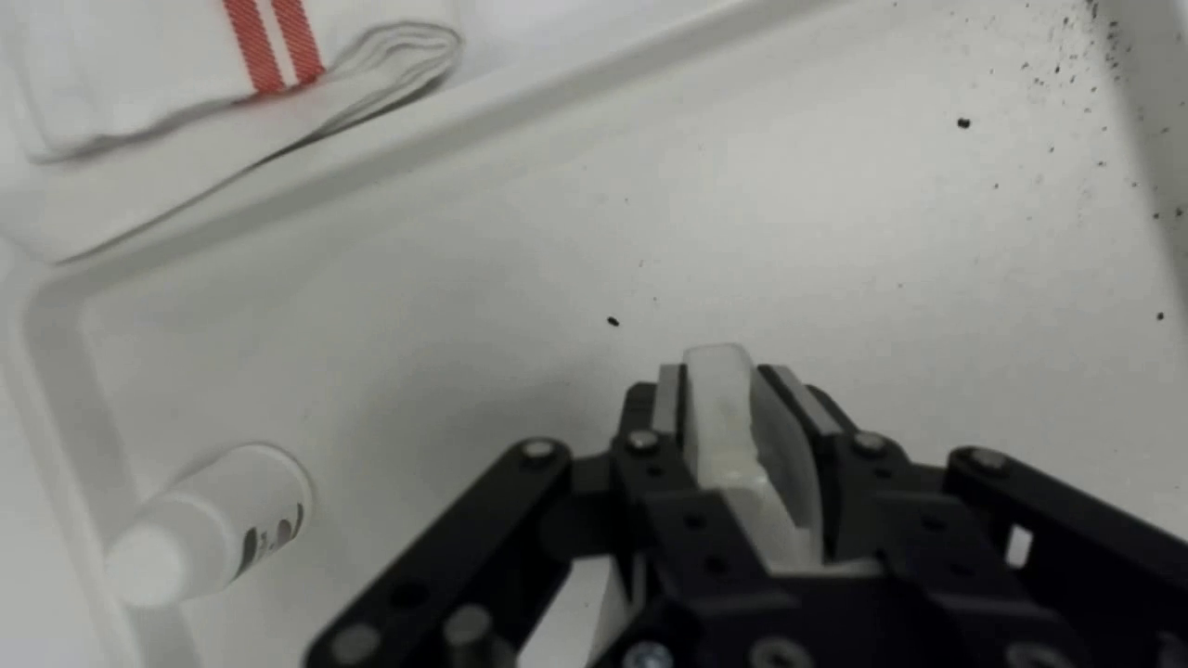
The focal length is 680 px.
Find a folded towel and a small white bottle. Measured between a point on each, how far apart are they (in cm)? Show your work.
Folded towel: pixel (157, 83), depth ≈ 23.2 cm
Small white bottle: pixel (224, 520), depth ≈ 23.7 cm
Gap in the image plane ≈ 15.2 cm
Depth gap = 23.7 - 23.2 = 0.5 cm
Straight-line distance = √(gap in the image plane² + depth gap²) = √(15.2² + 0.5²) = 15.2 cm
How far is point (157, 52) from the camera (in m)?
0.233
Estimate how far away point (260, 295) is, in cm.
28.2
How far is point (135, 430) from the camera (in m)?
0.289
